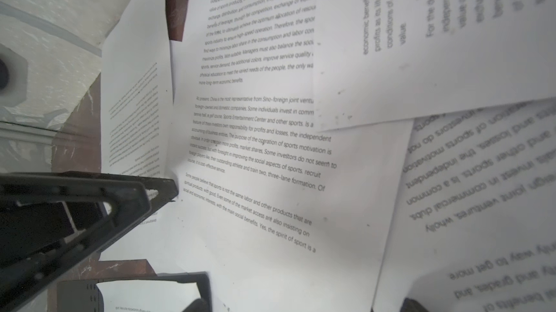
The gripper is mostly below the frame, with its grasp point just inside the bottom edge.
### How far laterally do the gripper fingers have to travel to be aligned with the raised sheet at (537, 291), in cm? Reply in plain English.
The sideways correction needed to align the end effector with the raised sheet at (537, 291) is 8.2 cm to the right.

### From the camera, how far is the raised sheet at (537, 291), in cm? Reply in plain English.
The distance from the camera to the raised sheet at (537, 291) is 7.6 cm.

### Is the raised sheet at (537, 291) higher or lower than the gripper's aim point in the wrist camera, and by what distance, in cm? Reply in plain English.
On the wrist cam picture, the raised sheet at (537, 291) is away from where the fingers aim, vertically, by 2.3 cm up.

